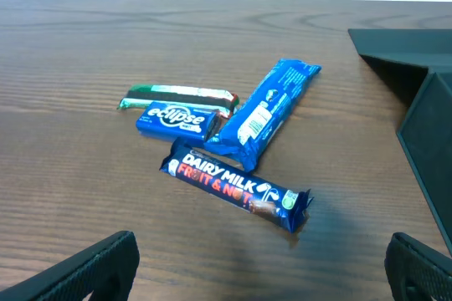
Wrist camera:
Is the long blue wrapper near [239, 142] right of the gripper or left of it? left
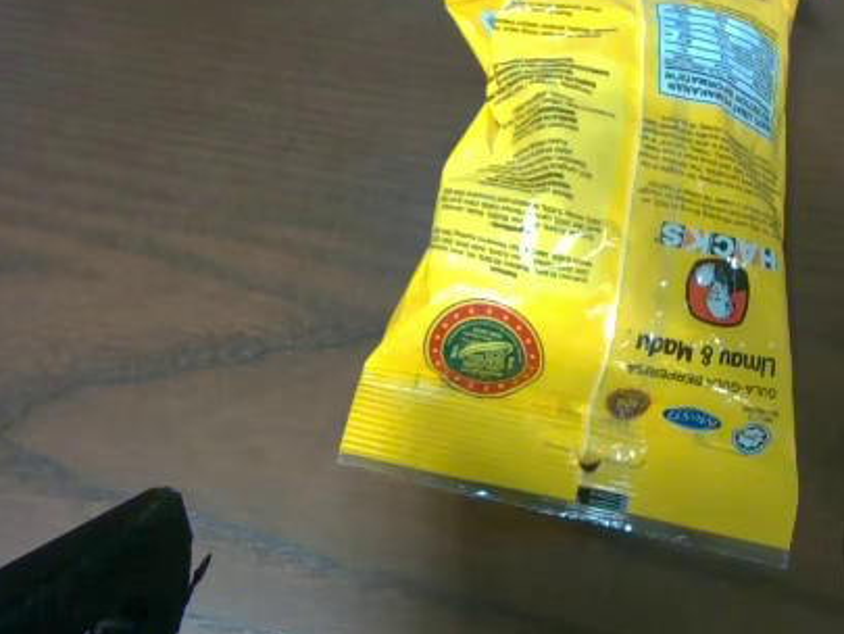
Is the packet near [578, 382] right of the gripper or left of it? right
